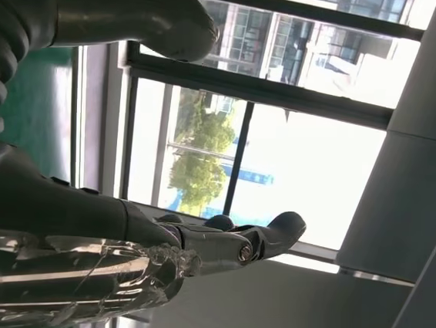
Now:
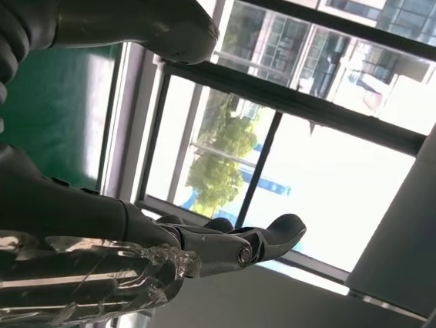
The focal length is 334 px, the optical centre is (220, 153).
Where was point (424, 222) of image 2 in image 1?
[403, 194]
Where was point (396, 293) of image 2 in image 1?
[383, 265]
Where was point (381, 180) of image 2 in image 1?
[358, 158]
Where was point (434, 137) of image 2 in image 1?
[400, 110]
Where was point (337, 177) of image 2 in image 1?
[316, 160]
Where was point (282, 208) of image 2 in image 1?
[268, 200]
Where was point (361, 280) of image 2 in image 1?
[349, 257]
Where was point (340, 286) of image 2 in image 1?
[330, 265]
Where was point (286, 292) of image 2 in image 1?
[279, 279]
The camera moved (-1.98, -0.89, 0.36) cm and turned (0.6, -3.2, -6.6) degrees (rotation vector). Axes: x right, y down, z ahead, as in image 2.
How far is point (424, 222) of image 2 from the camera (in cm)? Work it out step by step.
Same point in image 1: (403, 194)
Lens distortion: small
With the camera's turn undone = (403, 194) rotated by (-0.6, 3.2, 6.6) degrees = (422, 222)
Disparity in x = 422 − 424 = -2 px, too small to triangulate
Depth by eye ≈ 279.0 cm
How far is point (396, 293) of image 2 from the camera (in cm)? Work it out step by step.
Same point in image 1: (383, 265)
Lens distortion: small
With the camera's turn undone = (383, 265) rotated by (-0.6, 3.2, 6.6) degrees = (393, 292)
Disparity in x = 393 − 396 = -3 px, too small to triangulate
Depth by eye ≈ 305.2 cm
